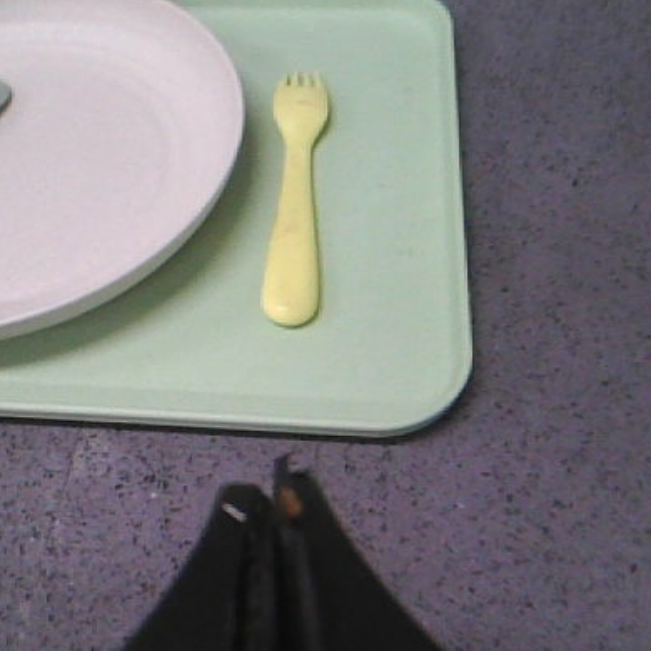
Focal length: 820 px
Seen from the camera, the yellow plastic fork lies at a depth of 13 inches.
